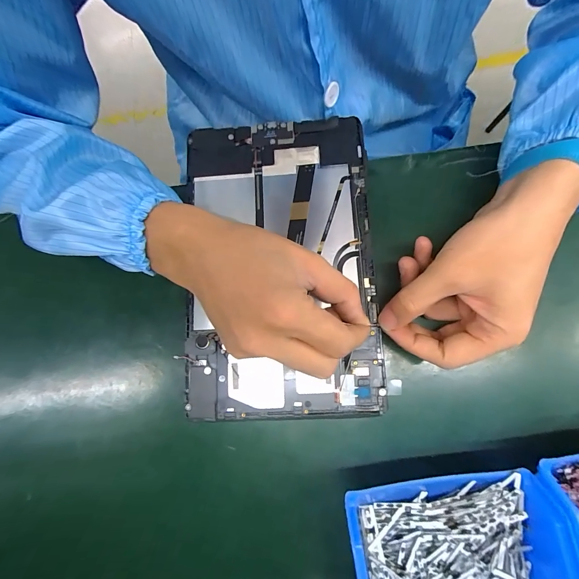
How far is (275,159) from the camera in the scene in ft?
0.866

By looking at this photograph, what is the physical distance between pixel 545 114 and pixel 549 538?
0.274 m

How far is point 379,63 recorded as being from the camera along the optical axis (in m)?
0.284

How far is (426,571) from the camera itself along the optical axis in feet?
0.695

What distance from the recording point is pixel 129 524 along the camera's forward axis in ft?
2.578

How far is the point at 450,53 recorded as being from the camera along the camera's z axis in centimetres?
26.8

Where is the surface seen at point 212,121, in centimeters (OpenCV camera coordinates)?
(-8.6, -18.7, 34.9)

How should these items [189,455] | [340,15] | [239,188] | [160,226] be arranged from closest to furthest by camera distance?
[160,226], [340,15], [239,188], [189,455]

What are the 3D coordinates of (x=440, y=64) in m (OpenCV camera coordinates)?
(0.134, -0.199, 0.278)

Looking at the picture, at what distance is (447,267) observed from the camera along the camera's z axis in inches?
7.71

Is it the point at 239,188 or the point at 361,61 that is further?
the point at 239,188

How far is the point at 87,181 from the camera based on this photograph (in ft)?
0.652

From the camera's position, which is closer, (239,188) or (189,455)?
(239,188)

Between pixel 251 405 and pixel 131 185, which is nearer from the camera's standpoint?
pixel 131 185

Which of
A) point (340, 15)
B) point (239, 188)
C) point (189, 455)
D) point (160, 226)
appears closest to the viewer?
point (160, 226)

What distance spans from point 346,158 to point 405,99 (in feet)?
0.434

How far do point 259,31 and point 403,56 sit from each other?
4.90 inches

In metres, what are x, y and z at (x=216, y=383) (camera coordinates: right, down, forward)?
(-0.055, 0.071, 0.237)

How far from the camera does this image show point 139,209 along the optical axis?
20.4cm

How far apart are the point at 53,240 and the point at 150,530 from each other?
906 mm

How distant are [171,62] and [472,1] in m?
0.281

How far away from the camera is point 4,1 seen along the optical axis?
0.192m

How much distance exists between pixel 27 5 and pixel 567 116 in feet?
1.149
